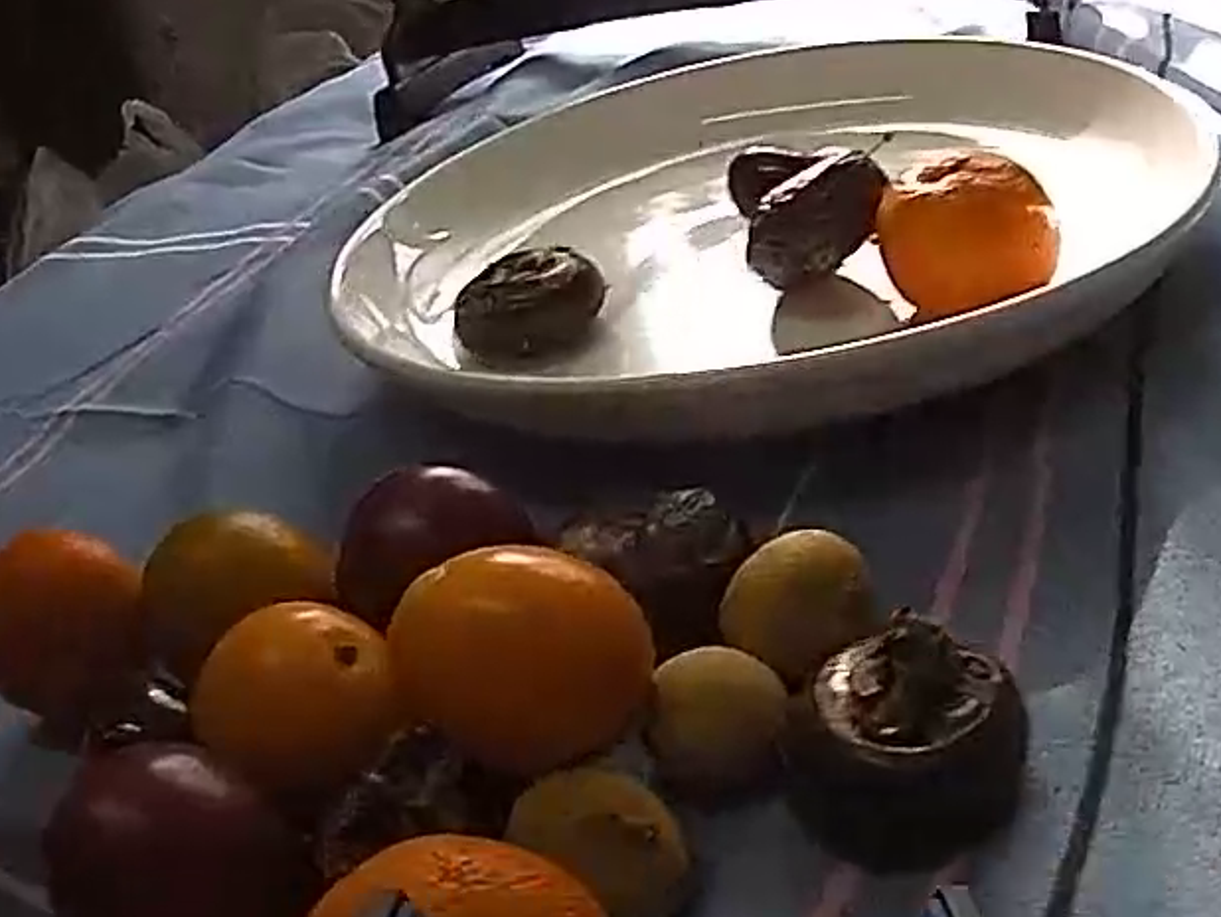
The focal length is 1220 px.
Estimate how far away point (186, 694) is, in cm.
21.7
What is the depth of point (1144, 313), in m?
0.275
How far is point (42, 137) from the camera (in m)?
1.478
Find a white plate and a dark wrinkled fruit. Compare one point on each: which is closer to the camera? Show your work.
White plate: pixel (641, 206), depth ~ 39.8 cm
Dark wrinkled fruit: pixel (530, 303), depth ~ 30.9 cm
Compare the depths: 30.9 < 39.8
Closer: dark wrinkled fruit
